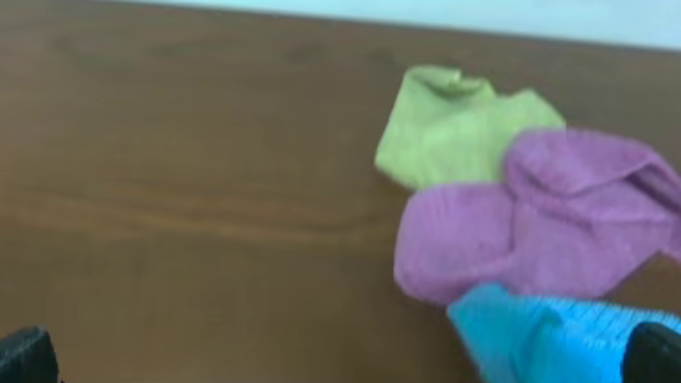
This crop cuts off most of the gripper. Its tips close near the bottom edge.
Which way must you shift to be aligned with the blue cloth at column 545, row 344: left or right?
Answer: right
In this image, how far are the gripper's fingertips from the violet-purple cloth at column 548, row 232?
Answer: 341 millimetres
Moving forward 390 millimetres along where it's aimed, does the hand stay short of the blue cloth at column 545, row 344?
Answer: no
